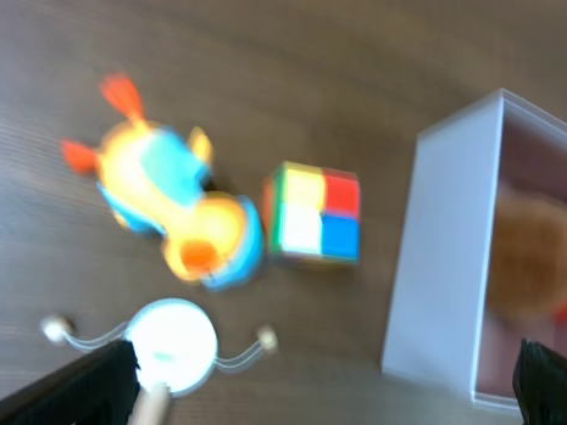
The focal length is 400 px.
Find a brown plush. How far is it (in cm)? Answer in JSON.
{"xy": [539, 245], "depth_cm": 27.2}
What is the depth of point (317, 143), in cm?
30.4
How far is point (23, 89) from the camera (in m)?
0.23
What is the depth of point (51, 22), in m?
0.24
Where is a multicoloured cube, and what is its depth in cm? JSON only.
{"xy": [311, 194], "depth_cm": 23.9}
